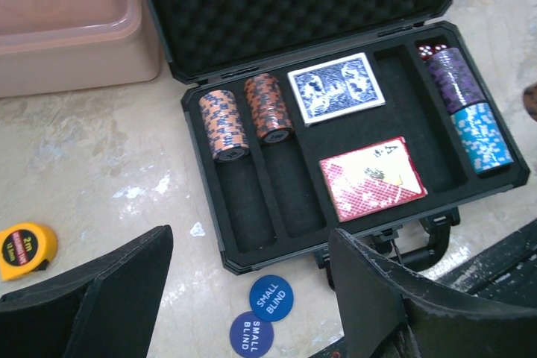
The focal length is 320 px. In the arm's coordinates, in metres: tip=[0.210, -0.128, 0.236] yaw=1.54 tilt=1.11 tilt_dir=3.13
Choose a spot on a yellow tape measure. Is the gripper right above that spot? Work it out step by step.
Yellow tape measure: at (25, 242)
Going straight down, the gripper lands at: (262, 253)
Error right in the picture ≈ -0.263 m
Error up in the picture ≈ 0.012 m
Picture right, in the arm's axes = (cos(yaw), sin(yaw)) = (cos(1.54), sin(1.54)) = (0.031, 1.000)
Picture up, in the arm's axes = (-sin(yaw), cos(yaw)) = (-1.000, 0.031)
Move = error right × picture right + error up × picture up = -0.263 × (0.031, 1.000) + 0.012 × (-1.000, 0.031) = (-0.020, -0.263) m
Target = tip + move = (0.210, -0.128) + (-0.020, -0.263) = (0.190, -0.391) m
Distance to move = √((-0.020)² + (-0.263)²) = 0.264 m
Lined up (within 0.02 m)? 0.264 ≥ 0.02, so no
